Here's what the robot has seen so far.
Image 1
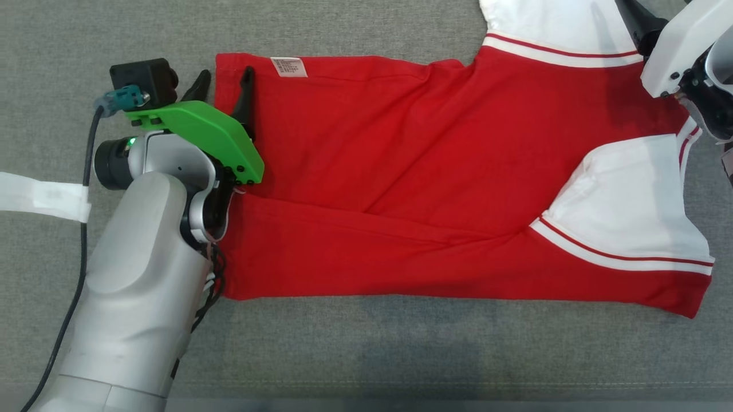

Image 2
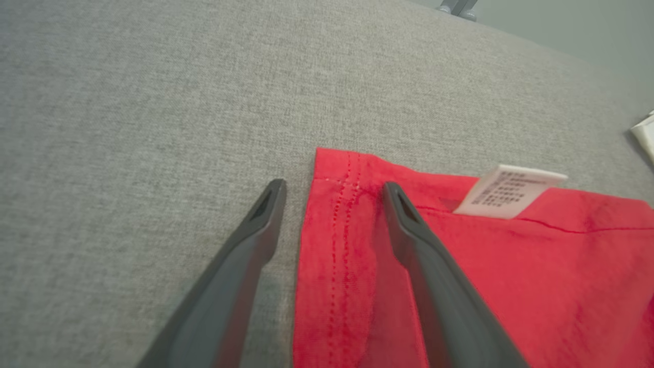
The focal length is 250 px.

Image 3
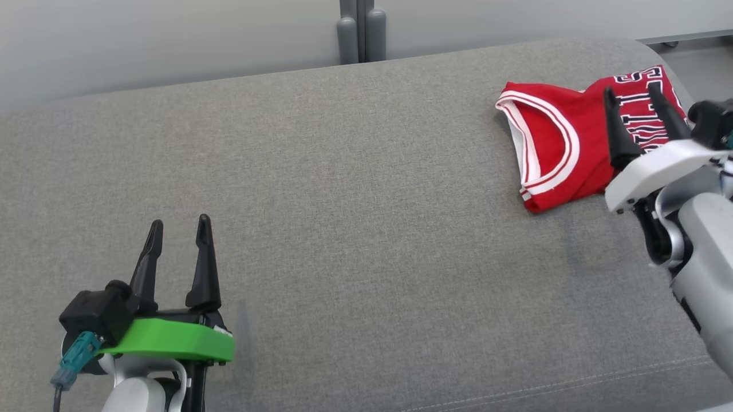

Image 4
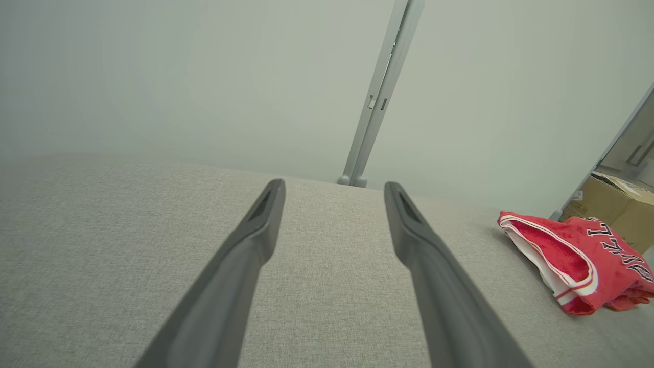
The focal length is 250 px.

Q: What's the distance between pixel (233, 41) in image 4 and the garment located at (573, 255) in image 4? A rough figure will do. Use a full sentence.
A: Measured in 3D, the distance from pixel (233, 41) in image 4 to the garment located at (573, 255) in image 4 is 68 cm.
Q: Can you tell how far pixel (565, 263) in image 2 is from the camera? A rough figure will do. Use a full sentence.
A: From the lens, pixel (565, 263) in image 2 is about 11 cm away.
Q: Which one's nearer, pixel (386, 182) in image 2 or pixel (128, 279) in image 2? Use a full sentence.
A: Depth-wise, of pixel (386, 182) in image 2 and pixel (128, 279) in image 2, the nearer is pixel (128, 279) in image 2.
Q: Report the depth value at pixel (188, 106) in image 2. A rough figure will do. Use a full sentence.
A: The camera sees pixel (188, 106) in image 2 at a depth of 10 cm.
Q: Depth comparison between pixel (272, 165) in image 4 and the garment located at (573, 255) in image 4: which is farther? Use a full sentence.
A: When pixel (272, 165) in image 4 and the garment located at (573, 255) in image 4 are compared by camera distance, the farther is pixel (272, 165) in image 4.
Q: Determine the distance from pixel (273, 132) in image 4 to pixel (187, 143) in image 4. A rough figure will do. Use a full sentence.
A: The distance separating pixel (273, 132) in image 4 and pixel (187, 143) in image 4 is roughly 20 cm.
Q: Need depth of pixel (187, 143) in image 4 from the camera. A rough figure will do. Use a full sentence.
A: Pixel (187, 143) in image 4 appears at a camera distance of 58 cm.
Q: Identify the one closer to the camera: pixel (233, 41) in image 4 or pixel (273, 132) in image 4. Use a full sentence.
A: Between pixel (233, 41) in image 4 and pixel (273, 132) in image 4, the one that comes first in depth is pixel (233, 41) in image 4.
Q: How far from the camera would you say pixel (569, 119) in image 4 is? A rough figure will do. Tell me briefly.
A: The camera depth at pixel (569, 119) in image 4 is 76 cm.
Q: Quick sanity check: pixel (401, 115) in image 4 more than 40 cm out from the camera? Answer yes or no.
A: yes
